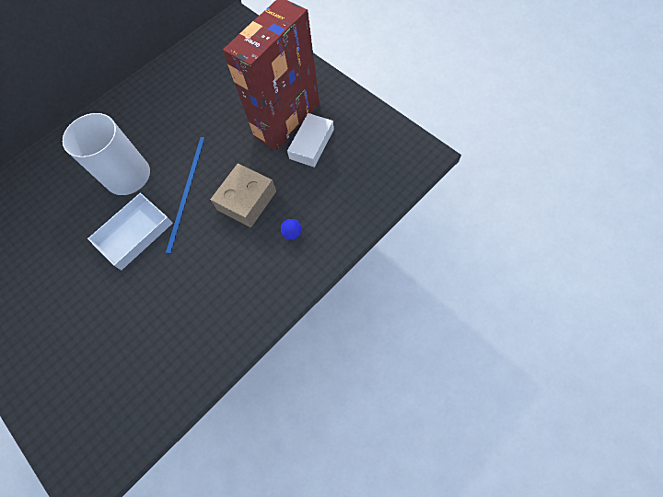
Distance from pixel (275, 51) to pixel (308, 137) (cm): 21
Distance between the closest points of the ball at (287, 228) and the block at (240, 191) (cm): 6
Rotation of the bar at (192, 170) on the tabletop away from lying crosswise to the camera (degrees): 83
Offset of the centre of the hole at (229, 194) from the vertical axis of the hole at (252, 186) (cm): 5
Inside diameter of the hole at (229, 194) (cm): 3
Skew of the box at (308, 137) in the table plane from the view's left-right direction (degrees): 67
